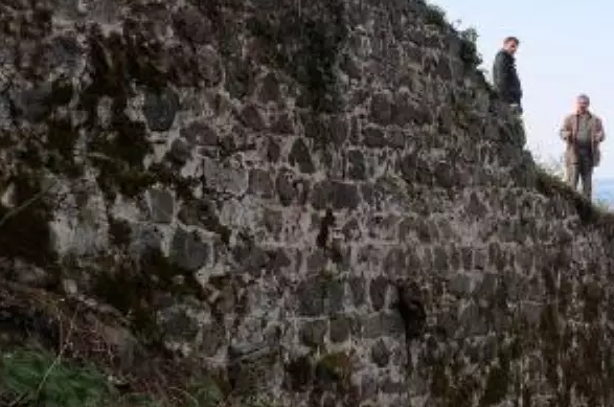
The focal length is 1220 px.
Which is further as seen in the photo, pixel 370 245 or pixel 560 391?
pixel 560 391

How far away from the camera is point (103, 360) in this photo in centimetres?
555

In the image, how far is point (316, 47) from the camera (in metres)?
7.33

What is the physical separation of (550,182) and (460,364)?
220 centimetres

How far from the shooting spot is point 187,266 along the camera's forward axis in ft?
20.8

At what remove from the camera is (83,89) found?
5824 mm

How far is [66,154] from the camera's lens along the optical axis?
18.8ft

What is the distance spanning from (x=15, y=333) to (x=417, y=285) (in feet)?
11.8

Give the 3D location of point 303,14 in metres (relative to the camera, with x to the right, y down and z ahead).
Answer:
(-0.02, -1.13, 7.25)

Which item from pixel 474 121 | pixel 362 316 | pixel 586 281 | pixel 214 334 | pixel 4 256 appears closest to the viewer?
pixel 4 256

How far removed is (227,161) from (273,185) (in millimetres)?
434

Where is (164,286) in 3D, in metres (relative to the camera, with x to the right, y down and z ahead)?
(-0.71, 0.41, 6.16)

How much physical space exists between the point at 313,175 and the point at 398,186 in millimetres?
1000

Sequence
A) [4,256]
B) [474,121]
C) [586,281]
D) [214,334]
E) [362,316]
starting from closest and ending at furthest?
[4,256], [214,334], [362,316], [474,121], [586,281]

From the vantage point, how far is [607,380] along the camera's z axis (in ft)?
38.0

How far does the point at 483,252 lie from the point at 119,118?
3.92 metres

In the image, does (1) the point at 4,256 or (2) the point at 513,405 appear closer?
(1) the point at 4,256

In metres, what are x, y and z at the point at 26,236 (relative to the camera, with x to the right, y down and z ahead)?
(-1.26, 0.15, 5.53)

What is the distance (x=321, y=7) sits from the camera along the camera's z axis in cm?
739

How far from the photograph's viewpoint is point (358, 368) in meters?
7.59

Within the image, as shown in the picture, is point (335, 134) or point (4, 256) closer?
point (4, 256)

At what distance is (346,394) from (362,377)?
0.19m

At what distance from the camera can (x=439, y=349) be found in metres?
8.47
